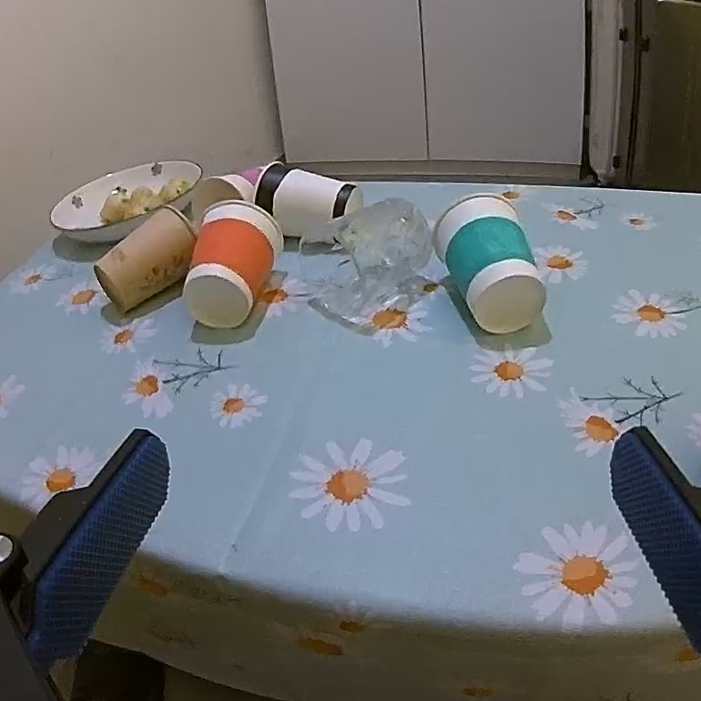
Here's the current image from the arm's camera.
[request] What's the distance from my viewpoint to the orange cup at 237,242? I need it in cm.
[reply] ~42.4 cm.
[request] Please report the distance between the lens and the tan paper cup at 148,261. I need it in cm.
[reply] ~44.1 cm.
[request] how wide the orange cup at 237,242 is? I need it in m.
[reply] ~0.062 m.
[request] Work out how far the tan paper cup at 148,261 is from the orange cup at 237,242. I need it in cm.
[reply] ~8.9 cm.
